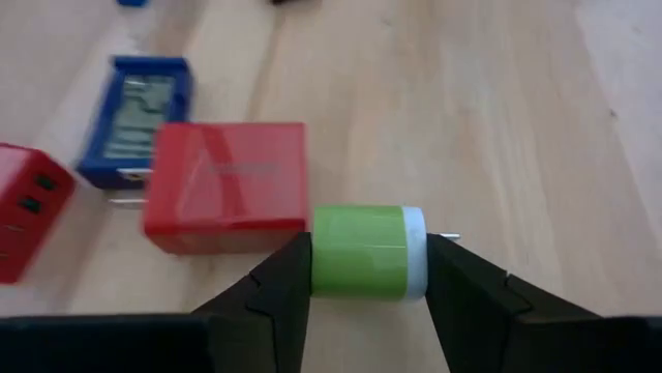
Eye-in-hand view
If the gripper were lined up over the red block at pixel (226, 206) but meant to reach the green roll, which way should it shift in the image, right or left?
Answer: right
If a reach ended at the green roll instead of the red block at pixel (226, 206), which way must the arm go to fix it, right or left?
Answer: left
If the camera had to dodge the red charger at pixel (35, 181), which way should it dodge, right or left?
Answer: right
